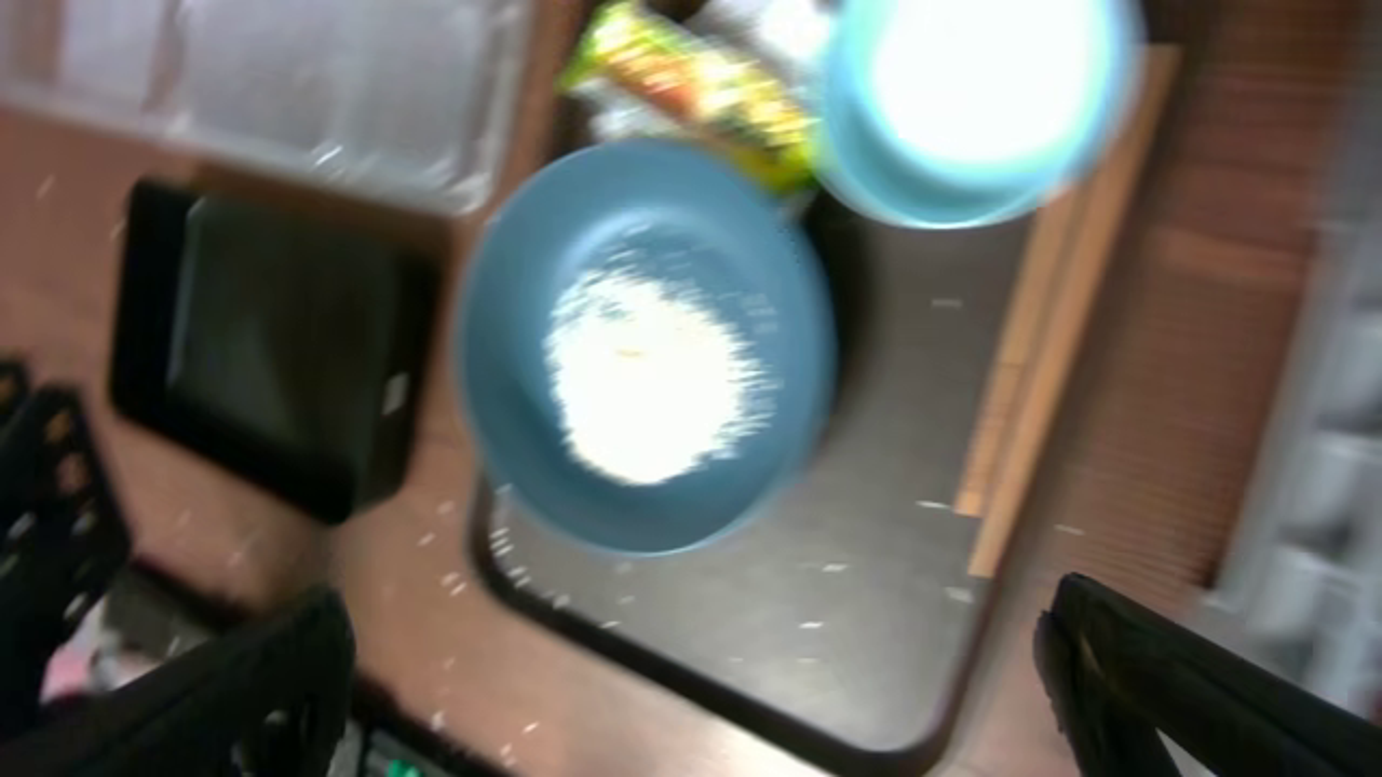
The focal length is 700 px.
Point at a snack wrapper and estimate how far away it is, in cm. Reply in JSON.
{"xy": [722, 104], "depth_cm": 33.3}
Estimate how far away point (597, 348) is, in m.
0.395
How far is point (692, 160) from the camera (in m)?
0.322
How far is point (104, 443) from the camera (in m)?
0.605
